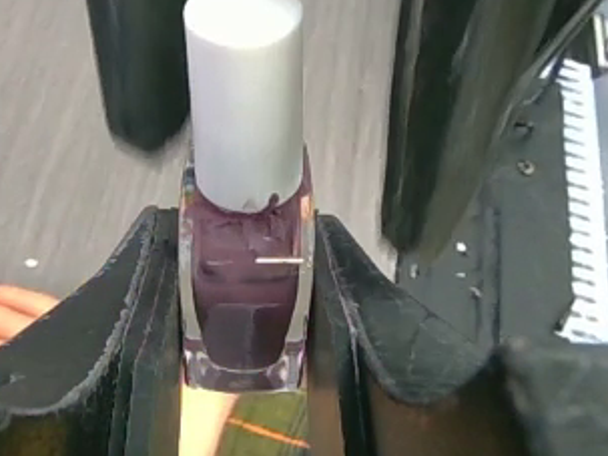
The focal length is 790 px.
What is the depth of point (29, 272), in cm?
39.6
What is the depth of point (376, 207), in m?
0.46
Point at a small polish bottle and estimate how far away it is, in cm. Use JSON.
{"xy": [247, 225], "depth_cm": 11.5}
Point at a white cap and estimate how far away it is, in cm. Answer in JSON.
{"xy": [243, 25], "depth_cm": 9.9}
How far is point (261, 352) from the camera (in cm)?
12.2
